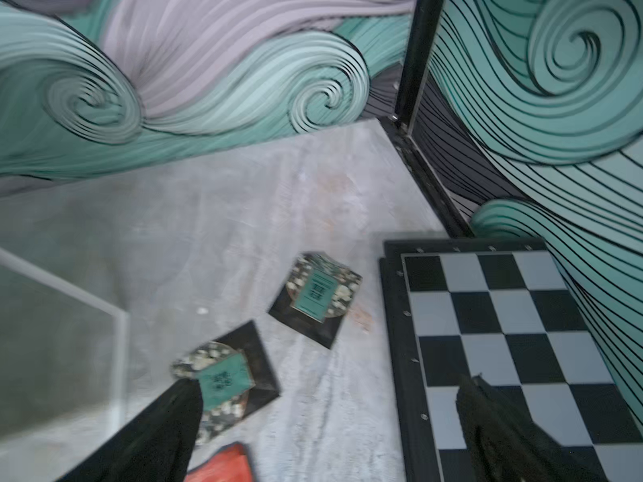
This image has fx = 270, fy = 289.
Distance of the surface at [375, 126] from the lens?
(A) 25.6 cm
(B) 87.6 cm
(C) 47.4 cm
C

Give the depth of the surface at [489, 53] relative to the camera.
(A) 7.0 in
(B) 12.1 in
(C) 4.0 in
B

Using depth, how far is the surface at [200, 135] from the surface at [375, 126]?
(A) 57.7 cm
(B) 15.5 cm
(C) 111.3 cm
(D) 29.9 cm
D

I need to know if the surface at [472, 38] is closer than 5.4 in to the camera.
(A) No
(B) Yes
A

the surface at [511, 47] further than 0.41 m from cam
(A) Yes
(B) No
B

